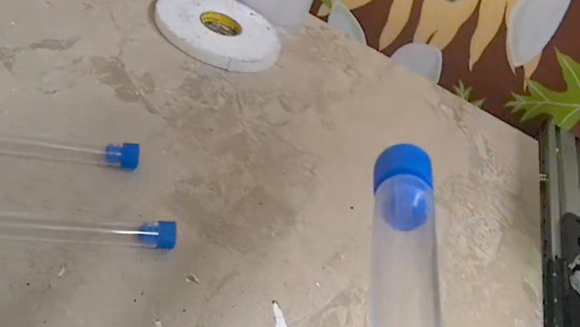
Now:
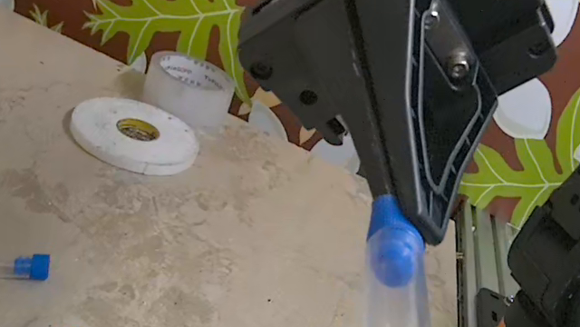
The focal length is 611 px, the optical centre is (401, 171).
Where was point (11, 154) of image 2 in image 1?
[98, 41]
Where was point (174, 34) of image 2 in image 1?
out of view
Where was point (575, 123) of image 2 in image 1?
out of view
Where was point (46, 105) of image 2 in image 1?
out of view
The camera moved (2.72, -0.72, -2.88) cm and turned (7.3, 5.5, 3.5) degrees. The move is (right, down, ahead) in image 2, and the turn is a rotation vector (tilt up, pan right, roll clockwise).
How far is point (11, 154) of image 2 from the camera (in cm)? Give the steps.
In image 1: (98, 41)
Lens distortion: small, but non-square pixels can throw off triangulation
Estimated depth: about 52.0 cm
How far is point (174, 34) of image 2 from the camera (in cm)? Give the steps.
In image 1: out of view, so can't triangulate
Estimated depth: about 80.5 cm
